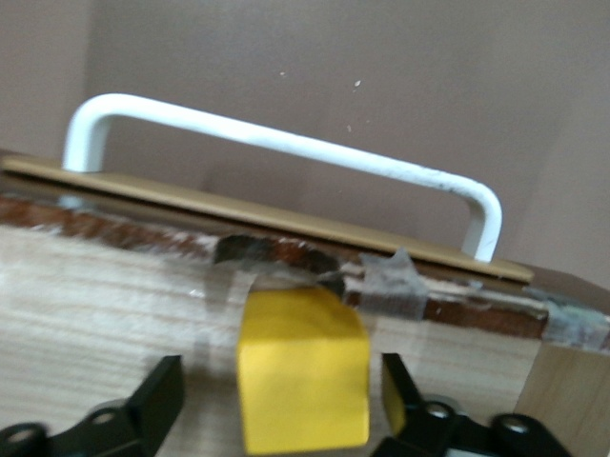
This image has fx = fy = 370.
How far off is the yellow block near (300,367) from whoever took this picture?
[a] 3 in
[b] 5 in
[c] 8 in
b
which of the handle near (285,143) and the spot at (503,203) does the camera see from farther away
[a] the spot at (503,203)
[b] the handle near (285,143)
a
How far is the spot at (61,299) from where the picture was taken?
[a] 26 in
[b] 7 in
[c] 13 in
b
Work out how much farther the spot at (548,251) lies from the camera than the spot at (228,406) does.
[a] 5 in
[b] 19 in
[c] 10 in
a
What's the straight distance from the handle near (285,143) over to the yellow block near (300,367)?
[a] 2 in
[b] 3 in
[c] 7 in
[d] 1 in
b
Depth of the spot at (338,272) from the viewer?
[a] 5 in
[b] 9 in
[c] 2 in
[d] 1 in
a
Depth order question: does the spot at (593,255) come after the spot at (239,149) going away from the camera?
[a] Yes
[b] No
a
